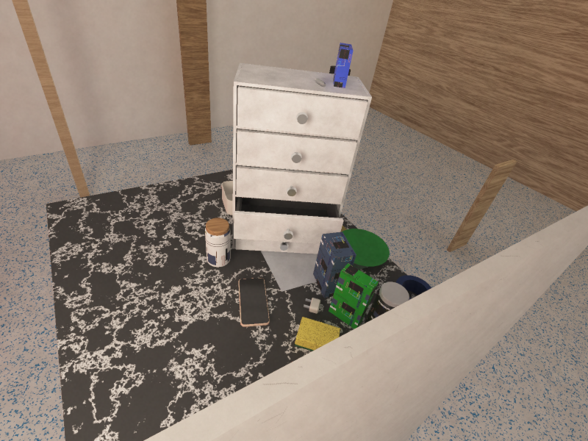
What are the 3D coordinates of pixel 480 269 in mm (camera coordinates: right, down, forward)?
(206, 54, 362)

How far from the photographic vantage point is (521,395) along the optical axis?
5.708 ft

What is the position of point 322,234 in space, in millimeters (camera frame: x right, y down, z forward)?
(79, 40, 915)

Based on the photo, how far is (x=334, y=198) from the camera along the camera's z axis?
938mm

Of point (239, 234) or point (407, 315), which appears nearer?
point (407, 315)

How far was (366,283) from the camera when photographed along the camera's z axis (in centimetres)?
78.7

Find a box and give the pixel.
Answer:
(332, 261)

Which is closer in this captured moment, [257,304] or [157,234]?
[257,304]

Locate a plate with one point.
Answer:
(367, 247)

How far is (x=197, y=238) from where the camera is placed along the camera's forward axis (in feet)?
3.533

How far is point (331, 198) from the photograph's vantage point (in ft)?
3.072

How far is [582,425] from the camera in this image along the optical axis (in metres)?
1.655

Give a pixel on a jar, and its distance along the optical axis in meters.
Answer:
(217, 242), 0.921 meters

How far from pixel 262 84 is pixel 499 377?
198.5cm

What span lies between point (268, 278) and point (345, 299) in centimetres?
24.9

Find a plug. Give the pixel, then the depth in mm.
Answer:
(313, 305), 896 mm

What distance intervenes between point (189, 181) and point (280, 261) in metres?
0.551

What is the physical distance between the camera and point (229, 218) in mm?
1176

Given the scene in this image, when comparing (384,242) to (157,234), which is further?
(384,242)

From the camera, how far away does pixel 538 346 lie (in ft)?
6.541

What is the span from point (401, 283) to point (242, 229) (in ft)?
1.613
